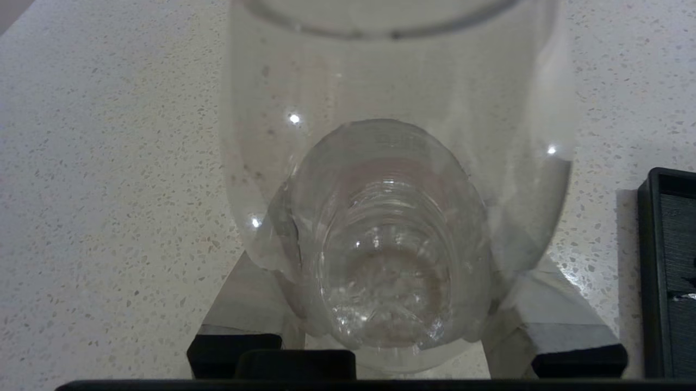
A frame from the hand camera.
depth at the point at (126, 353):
0.21 metres.
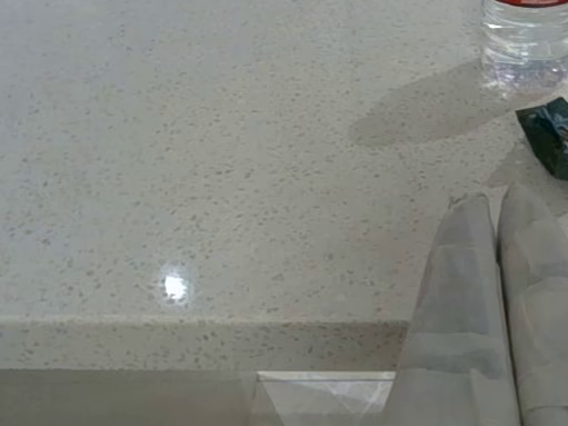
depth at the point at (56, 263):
0.39 metres.
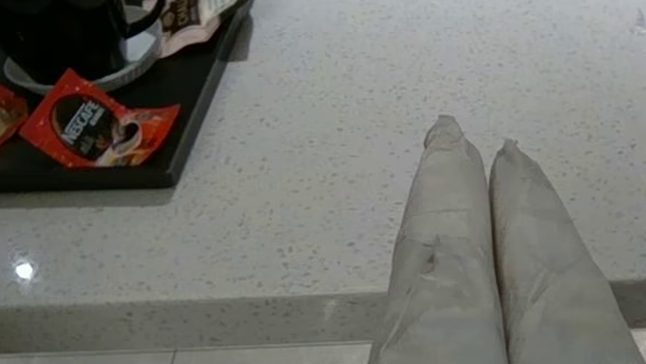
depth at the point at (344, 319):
0.36 metres.
